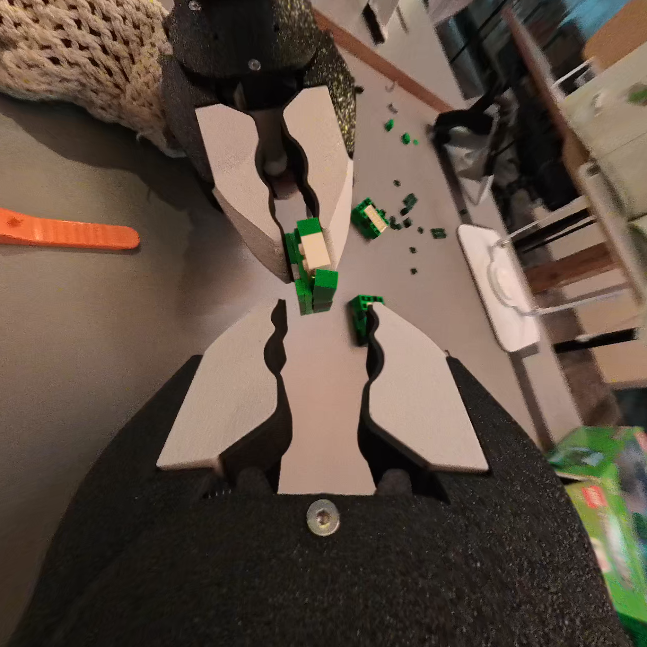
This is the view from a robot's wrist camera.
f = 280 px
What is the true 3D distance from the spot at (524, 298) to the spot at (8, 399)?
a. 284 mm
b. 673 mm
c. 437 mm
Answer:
b
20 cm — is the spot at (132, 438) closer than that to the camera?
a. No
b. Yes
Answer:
b
